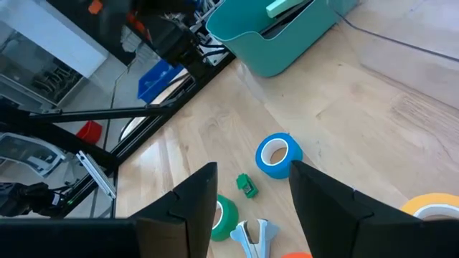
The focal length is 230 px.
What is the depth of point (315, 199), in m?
0.08
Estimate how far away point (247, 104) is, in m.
0.46
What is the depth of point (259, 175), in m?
0.35
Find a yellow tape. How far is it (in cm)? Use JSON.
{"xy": [435, 203], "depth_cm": 19.5}
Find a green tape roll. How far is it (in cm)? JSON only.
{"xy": [225, 226], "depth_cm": 31.4}
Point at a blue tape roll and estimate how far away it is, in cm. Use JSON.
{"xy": [280, 140], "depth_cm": 33.2}
